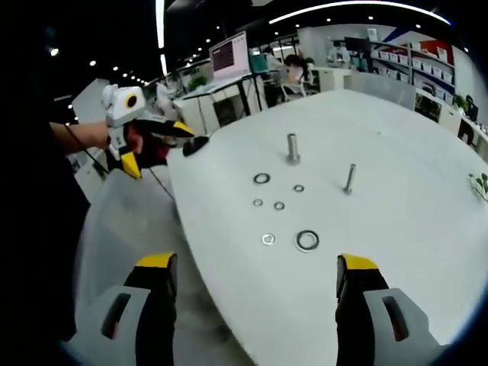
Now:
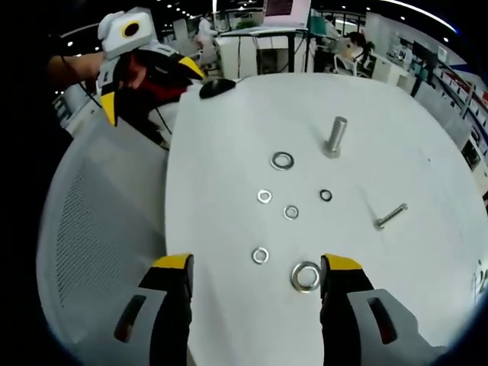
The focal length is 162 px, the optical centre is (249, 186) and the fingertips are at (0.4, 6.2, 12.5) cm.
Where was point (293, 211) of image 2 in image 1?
[280, 205]
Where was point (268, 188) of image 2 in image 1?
[257, 198]
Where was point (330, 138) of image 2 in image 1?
[289, 151]
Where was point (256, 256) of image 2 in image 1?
[265, 241]
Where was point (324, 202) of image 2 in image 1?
[299, 192]
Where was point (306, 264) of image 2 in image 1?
[303, 232]
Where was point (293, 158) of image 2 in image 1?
[268, 174]
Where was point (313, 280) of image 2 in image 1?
[312, 242]
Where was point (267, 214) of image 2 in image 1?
[262, 212]
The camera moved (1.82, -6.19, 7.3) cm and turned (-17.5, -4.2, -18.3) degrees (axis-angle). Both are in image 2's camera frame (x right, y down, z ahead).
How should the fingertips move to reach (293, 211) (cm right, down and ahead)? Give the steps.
Match in image 1: (280, 205)
Lens distortion: small
Without the rotation = (280, 205) rotated by (17.5, 4.2, 18.3) degrees = (293, 167)
Disparity in y = 167 - 211 = -44 px
Pixels from centre = 167 - 186 = -19 px
Depth = (focal length · move down - pixels from centre · move ahead) / disparity = (162 · (-6.19) - (-19) · 7.3) / (-44) = (-1002.78 - (-138.7)) / (-44) = -864.08 / (-44) = 19.6 cm
Right of the camera = (x - centre x) · depth / focal length = (293 - 249) · 19.6 / 162 = 5.3 cm
Down from the camera = (y - centre y) · depth / focal length = (211 - 186) · 19.6 / 162 = 3.0 cm
Offset = (right, down, depth) - fingertips = (5.3, 3.0, 19.6) - (0.4, 6.2, 12.5) = (4.9, -3.2, 7.1) cm
Would closing now pinch that exact spot? no
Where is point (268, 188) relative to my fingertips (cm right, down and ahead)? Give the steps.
Match in image 1: (257, 198)
Lens distortion: small
Without the rotation = (257, 198) rotated by (17.5, 4.2, 18.3) degrees = (273, 153)
Disparity in y = 153 - 188 = -35 px
Pixels from centre = 153 - 186 = -33 px
Depth = (focal length · move down - pixels from centre · move ahead) / disparity = (162 · (-6.19) - (-33) · 7.3) / (-35) = (-1002.78 - (-240.9)) / (-35) = -761.88 / (-35) = 21.8 cm
Right of the camera = (x - centre x) · depth / focal length = (268 - 249) · 21.8 / 162 = 2.6 cm
Down from the camera = (y - centre y) · depth / focal length = (188 - 186) · 21.8 / 162 = 0.3 cm
Offset = (right, down, depth) - fingertips = (2.6, 0.3, 21.8) - (0.4, 6.2, 12.5) = (2.2, -5.9, 9.3) cm
Would closing now pinch that exact spot? no
